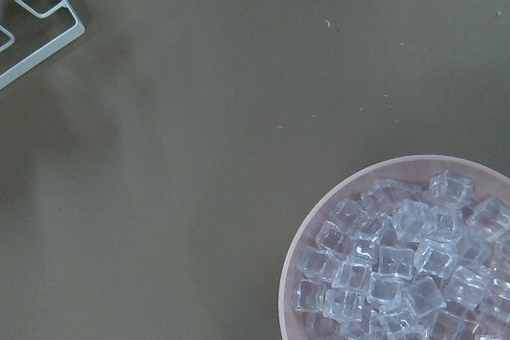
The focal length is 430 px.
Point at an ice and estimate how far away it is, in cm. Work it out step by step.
Pixel: (493, 219)
Edge pixels: (476, 205), (506, 231)
Apparent size = √((506 - 476)² + (231 - 205)²) = 40 px
Real size ≈ 2.8 cm
Distance from the camera = focal length · real size / apparent size = 430 · 2.8 / 40 = 30.1 cm
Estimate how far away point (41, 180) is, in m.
0.396
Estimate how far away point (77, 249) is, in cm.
39.2
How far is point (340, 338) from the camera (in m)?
0.333
